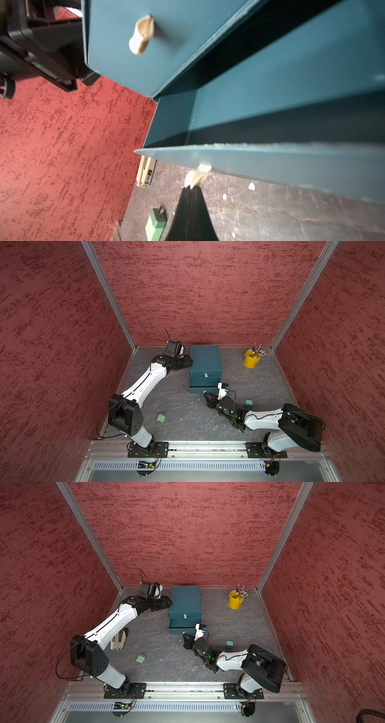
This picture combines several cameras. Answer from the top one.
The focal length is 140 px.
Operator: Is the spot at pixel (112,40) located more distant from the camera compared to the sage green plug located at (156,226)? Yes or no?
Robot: No.
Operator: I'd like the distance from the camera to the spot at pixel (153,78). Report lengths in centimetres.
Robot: I'd say 13.8 cm.
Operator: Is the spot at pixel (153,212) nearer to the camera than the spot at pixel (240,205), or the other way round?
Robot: The spot at pixel (240,205) sits closer.
